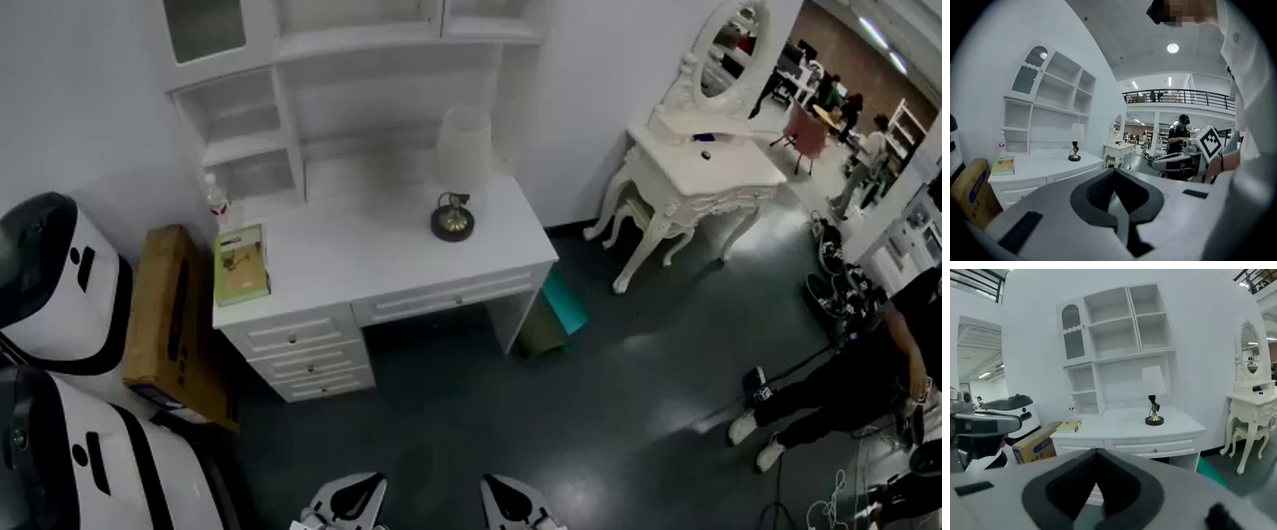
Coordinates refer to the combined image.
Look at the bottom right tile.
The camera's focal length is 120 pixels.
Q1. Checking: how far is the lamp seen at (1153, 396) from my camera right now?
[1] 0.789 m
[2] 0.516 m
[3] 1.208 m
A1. [1] 0.789 m

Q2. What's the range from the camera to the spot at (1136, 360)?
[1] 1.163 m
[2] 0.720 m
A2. [1] 1.163 m

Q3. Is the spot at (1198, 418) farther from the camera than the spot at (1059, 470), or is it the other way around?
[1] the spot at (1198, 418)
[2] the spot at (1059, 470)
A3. [1] the spot at (1198, 418)

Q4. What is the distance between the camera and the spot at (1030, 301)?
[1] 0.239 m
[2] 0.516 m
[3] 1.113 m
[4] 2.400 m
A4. [3] 1.113 m

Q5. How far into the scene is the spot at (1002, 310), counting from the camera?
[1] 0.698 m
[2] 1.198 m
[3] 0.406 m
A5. [2] 1.198 m

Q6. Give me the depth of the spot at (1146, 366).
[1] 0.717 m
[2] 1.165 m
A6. [2] 1.165 m

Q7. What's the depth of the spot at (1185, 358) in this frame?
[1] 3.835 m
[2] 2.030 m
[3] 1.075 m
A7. [3] 1.075 m

